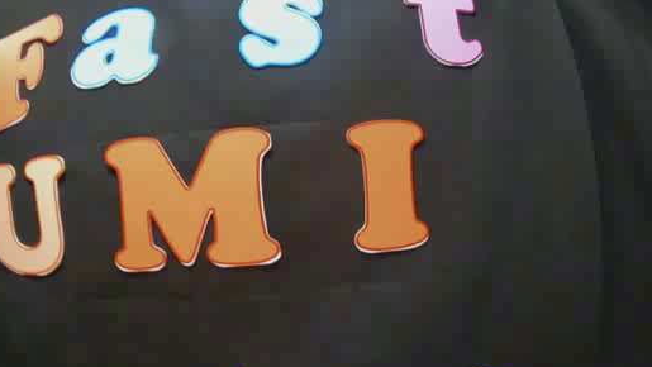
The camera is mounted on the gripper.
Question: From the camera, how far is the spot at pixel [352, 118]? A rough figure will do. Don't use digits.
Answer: Eight hundred sixty-nine millimetres

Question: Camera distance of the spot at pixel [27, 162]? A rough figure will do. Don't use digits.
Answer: Eight hundred seven millimetres

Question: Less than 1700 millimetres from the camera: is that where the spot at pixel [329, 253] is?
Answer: Yep

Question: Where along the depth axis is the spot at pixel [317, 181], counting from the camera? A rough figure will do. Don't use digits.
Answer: Eight hundred forty-eight millimetres

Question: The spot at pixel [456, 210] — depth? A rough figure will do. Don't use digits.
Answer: Eight hundred sixty-eight millimetres

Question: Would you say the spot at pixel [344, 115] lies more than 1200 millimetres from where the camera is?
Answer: Nope

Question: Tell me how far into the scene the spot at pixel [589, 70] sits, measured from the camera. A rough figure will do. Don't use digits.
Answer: Eight hundred ninety-three millimetres

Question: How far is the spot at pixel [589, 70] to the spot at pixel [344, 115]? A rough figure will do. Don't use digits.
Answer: Six hundred sixty-seven millimetres

